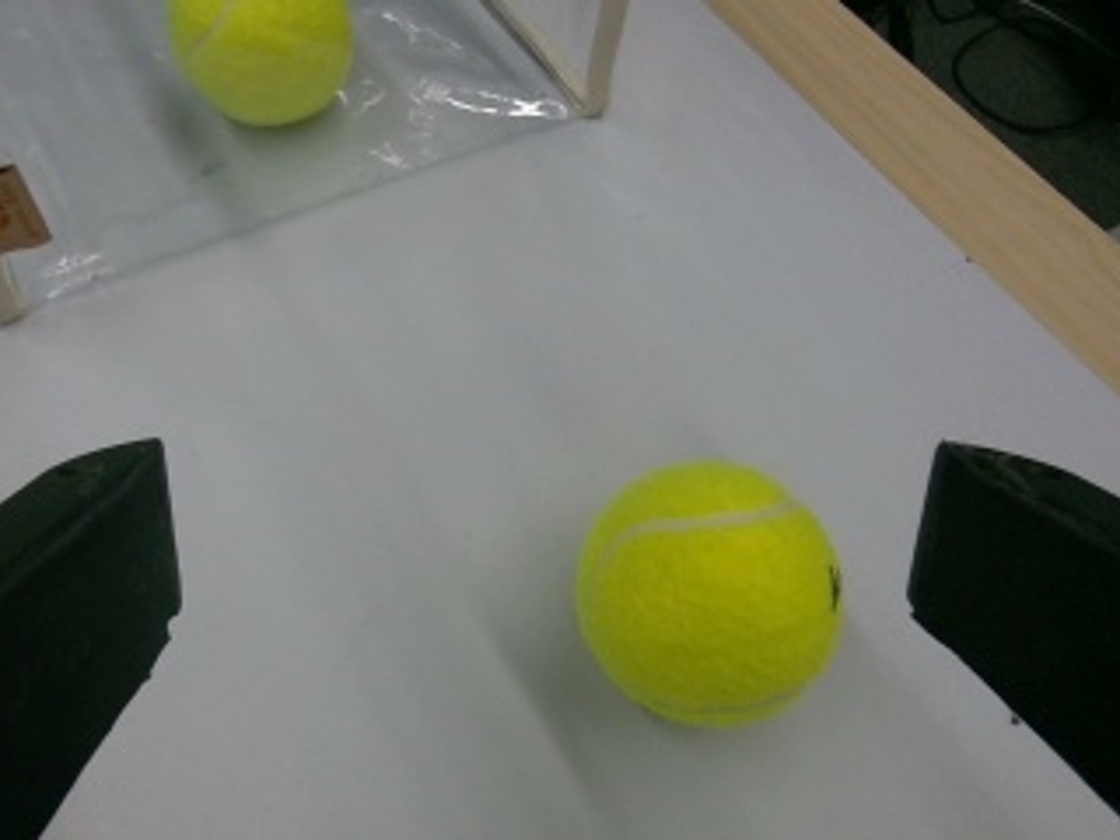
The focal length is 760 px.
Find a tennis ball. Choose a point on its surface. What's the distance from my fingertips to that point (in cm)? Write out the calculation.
Where the fingertips would meet: pixel (538, 463), depth ~ 11.2 cm
Tennis ball: pixel (708, 568), depth ~ 17.0 cm
Ahead = object depth - fingertip depth = 17.0 - 11.2 = 5.8 cm
Right of the fingertips ~ 4.3 cm
Down from the fingertips ~ 2.7 cm
Total distance = sqrt(ahead**2 + right**2 + down**2) = sqrt(5.8**2 + 4.3**2 + 2.7**2) = 7.7 cm
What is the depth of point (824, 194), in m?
0.314
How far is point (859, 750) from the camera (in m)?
0.215
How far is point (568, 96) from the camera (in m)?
0.328
